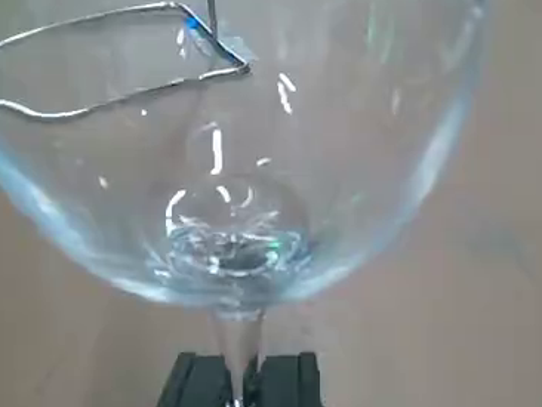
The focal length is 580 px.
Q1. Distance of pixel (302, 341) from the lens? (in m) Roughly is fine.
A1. 0.22 m

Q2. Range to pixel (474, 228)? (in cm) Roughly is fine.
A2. 27 cm

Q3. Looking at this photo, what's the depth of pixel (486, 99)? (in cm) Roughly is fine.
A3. 38 cm

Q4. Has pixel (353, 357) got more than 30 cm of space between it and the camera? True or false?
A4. false

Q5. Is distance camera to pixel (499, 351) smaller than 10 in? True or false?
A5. true

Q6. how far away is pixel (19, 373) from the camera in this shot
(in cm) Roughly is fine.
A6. 21 cm

